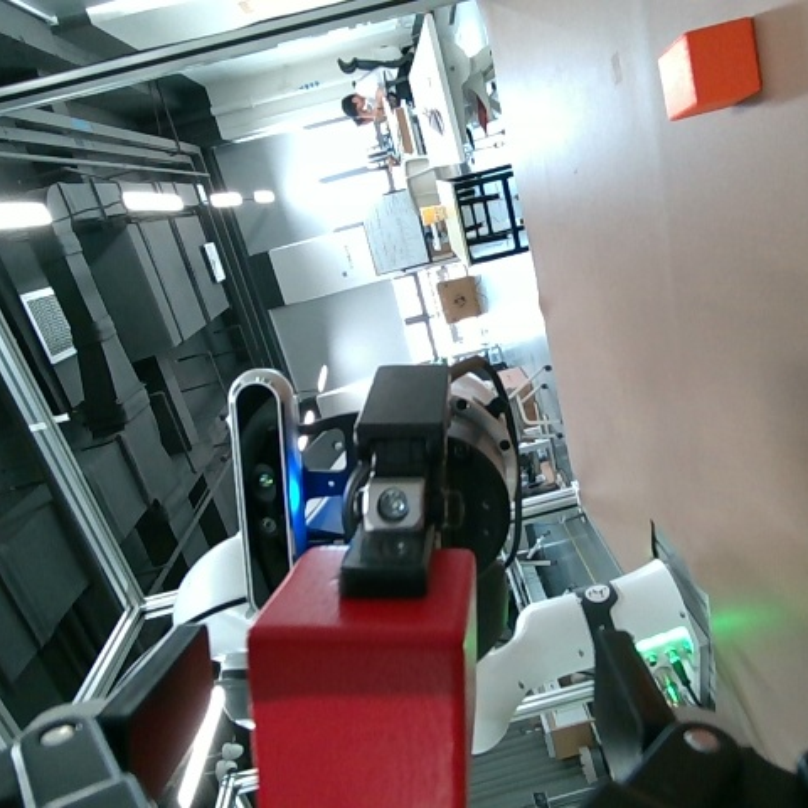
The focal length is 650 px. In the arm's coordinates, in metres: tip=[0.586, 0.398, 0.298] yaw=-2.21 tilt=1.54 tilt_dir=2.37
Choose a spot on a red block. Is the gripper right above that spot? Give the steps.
Red block: at (366, 691)
Spot straight below the gripper: (408, 643)
Error right in the image ~ 0.009 m (measured parallel to the ground, though from here the point appears left of the landing spot)
Error up in the image ~ -0.001 m
Image right, in the arm's axes = (cos(yaw), sin(yaw)) = (cos(-2.21), sin(-2.21)) = (-0.597, -0.803)
Image up, in the arm's axes = (-sin(yaw), cos(yaw)) = (0.803, -0.597)
Move = error right * image right + error up * image up = 0.009 * (-0.597, -0.803) + (-0.001) * (0.803, -0.597) = (-0.006, -0.007) m
Goal = tip + move = (0.586, 0.398) + (-0.006, -0.007) = (0.580, 0.391) m
Distance to move = sqrt((-0.006)**2 + (-0.007)**2) = 0.009 m
Lined up (within 0.02 m)? 0.009 < 0.02, so yes
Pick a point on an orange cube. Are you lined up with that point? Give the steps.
Orange cube: at (709, 69)
Spot straight below the gripper: (408, 643)
Error right in the image ~ -0.239 m (measured parallel to the ground, though from here the point appears right of the landing spot)
Error up in the image ~ -0.272 m (measured parallel to the ground, though from here the point appears above the landing spot)
Image right, in the arm's axes = (cos(yaw), sin(yaw)) = (cos(-2.21), sin(-2.21)) = (-0.597, -0.803)
Image up, in the arm's axes = (-sin(yaw), cos(yaw)) = (0.803, -0.597)
Move = error right * image right + error up * image up = -0.239 * (-0.597, -0.803) + (-0.272) * (0.803, -0.597) = (-0.076, 0.354) m
Goal = tip + move = (0.586, 0.398) + (-0.076, 0.354) = (0.510, 0.752) m
Distance to move = sqrt((-0.076)**2 + 0.354**2) = 0.362 m
Lined up (within 0.02 m)? 0.362 >= 0.02, so no
